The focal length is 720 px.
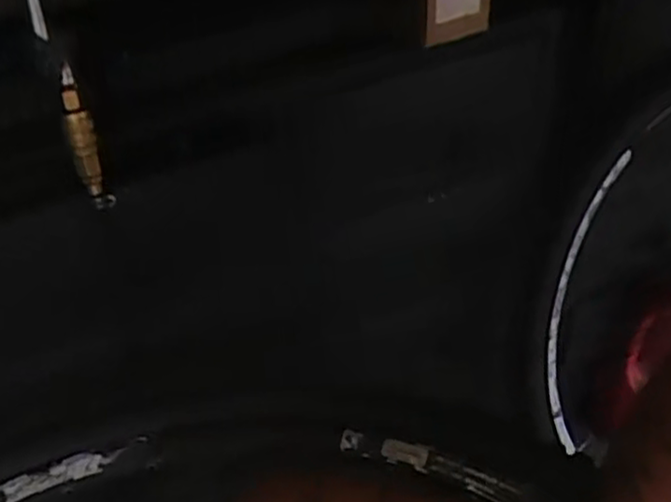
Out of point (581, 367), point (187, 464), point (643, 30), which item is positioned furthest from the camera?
point (581, 367)

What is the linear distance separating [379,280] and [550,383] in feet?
0.84

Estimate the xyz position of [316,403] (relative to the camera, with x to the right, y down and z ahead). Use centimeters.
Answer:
(-2.5, 20.2, 94.7)

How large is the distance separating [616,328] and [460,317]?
1.323ft

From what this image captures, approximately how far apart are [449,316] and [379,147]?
306 millimetres

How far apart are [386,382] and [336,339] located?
9.9cm

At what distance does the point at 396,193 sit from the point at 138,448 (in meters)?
0.41

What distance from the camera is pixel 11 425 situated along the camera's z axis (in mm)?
577

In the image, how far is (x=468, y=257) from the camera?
0.94m

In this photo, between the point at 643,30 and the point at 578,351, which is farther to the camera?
the point at 578,351

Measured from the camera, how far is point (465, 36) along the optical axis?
0.71 m

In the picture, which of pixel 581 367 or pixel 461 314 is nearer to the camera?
pixel 461 314

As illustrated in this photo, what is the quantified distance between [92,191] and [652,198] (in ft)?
2.81

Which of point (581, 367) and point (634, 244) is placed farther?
point (581, 367)

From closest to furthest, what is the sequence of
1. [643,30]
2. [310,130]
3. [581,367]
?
[310,130] → [643,30] → [581,367]

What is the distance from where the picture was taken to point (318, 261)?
2.810 feet

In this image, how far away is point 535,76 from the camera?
0.81m

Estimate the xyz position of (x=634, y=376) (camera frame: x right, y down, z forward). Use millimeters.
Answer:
(472, 199, 1135)

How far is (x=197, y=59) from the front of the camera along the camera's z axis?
0.63 metres

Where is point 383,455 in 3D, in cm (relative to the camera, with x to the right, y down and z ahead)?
(3.4, 14.3, 50.0)

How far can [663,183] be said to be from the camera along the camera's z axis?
1063 millimetres

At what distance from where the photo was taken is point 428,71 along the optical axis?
0.69 meters

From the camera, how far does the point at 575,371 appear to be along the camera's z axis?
4.026 ft
